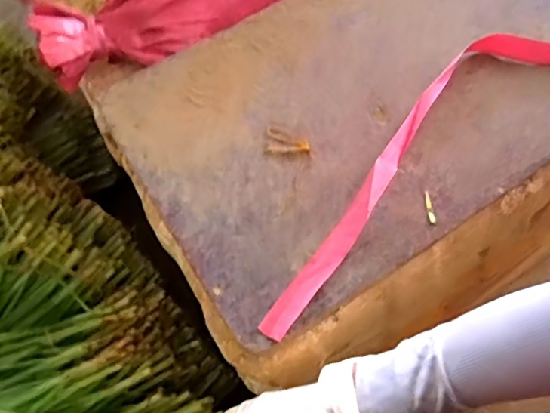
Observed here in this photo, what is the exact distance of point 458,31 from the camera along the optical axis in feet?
1.64

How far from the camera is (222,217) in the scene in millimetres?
457

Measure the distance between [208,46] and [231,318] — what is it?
260 mm

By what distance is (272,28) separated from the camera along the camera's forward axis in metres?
0.53

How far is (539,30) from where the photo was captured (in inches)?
18.94

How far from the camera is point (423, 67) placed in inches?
19.08

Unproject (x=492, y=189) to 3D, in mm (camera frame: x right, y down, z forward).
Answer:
(181, -14, 425)

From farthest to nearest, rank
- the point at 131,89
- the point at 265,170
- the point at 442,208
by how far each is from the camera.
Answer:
the point at 131,89, the point at 265,170, the point at 442,208

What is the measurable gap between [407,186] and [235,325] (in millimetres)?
173

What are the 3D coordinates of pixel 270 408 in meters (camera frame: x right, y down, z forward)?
(0.000, 0.146, 0.406)

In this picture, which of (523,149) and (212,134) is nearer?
(523,149)

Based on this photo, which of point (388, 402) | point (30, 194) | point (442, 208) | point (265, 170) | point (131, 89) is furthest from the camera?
point (30, 194)

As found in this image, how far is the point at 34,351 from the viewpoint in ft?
1.75

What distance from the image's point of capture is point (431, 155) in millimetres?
444

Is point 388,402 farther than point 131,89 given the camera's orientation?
No

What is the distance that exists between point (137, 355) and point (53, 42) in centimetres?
28.7

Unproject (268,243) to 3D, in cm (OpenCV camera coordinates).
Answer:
(-0.2, 2.9, 44.1)

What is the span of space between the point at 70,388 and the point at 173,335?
0.10 m

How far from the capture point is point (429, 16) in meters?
0.51

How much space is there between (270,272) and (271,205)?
0.06 m

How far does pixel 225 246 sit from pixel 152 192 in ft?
0.27

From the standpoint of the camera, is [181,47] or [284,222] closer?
[284,222]

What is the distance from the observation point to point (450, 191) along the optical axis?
16.83 inches
